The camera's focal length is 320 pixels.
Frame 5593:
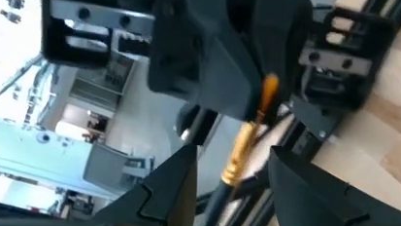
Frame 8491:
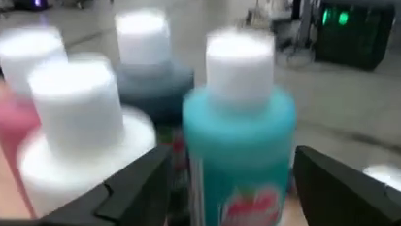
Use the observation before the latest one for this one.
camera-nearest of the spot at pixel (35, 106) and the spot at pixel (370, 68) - the spot at pixel (370, 68)
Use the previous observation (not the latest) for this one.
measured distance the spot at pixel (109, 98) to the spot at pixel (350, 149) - 193 inches
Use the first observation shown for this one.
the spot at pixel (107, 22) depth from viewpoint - 6 inches
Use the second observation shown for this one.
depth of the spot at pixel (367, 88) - 88 inches
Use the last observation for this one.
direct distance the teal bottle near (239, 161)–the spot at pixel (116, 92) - 2 inches
